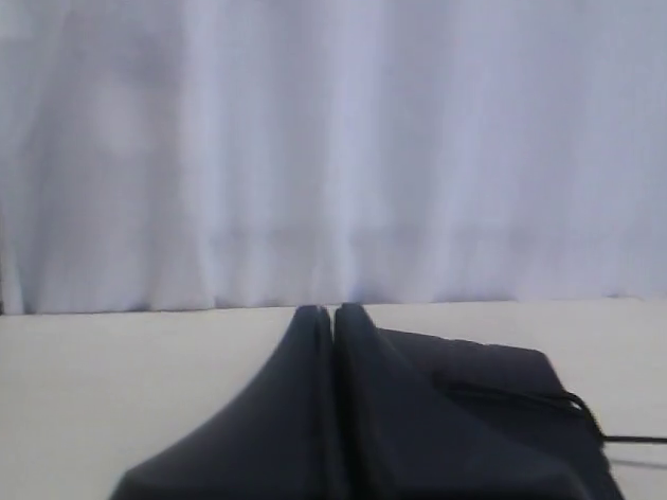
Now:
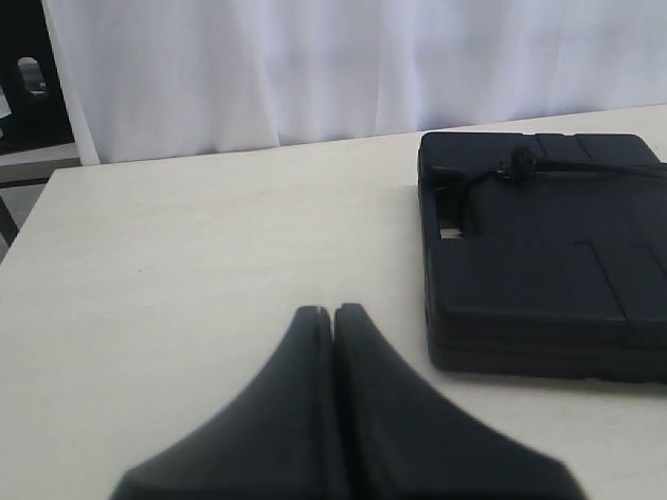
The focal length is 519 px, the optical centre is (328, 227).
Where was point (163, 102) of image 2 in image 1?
[102, 261]
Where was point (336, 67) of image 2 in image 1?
[277, 243]
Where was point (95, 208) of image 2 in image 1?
[7, 372]
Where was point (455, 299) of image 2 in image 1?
out of view
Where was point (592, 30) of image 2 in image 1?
[506, 232]
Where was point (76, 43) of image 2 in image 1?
[23, 203]
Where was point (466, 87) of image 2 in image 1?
[395, 270]
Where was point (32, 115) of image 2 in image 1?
out of view
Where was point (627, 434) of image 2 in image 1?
out of view
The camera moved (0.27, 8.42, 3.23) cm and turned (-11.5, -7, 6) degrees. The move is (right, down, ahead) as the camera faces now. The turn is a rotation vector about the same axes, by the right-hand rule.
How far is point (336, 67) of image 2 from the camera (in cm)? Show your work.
In image 1: (277, 243)
Lens distortion: small
With the camera's turn undone = (277, 243) rotated by (11.5, 7, -6) degrees = (337, 140)
Parallax in y = 140 − 67 = 73 px
Pixels from centre = 140 − 227 = -87 px
Depth = (focal length × move down − pixels from centre × move ahead) / parallax = (519 × 8.42 − (-87) × 3.23) / 73 = (4369.98 − (-281.01)) / 73 = 4650.99 / 73 = 63.7 cm
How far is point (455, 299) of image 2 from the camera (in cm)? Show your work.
In image 1: out of view, so can't triangulate
Depth ≈ 33.4 cm
